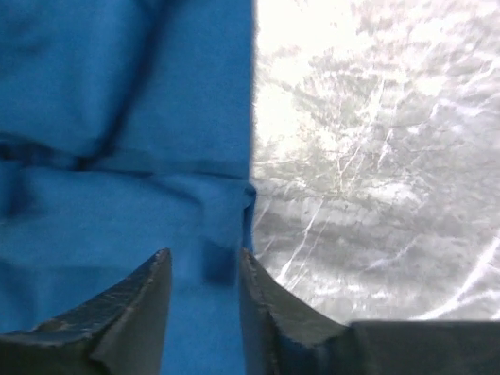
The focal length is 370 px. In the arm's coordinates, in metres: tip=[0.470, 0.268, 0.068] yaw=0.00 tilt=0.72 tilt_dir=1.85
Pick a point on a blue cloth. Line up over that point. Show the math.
Blue cloth: at (86, 114)
Where the gripper would land: (214, 248)
Offset right in the picture ~ -0.067 m
Offset up in the picture ~ 0.060 m
Picture right, in the arm's axes = (cos(yaw), sin(yaw)) = (cos(0.00), sin(0.00)) = (1.000, 0.000)
Picture up, in the arm's axes = (-sin(yaw), cos(yaw)) = (0.000, 1.000)
Move = offset right * picture right + offset up * picture up = -0.067 * (1.000, 0.000) + 0.060 * (0.000, 1.000) = (-0.067, 0.060) m
Goal = tip + move = (0.470, 0.268) + (-0.067, 0.060) = (0.403, 0.328) m
Length of the move = sqrt((-0.067)**2 + 0.060**2) = 0.090 m
Lined up already (within 0.02 m)? 0.090 >= 0.02, so no
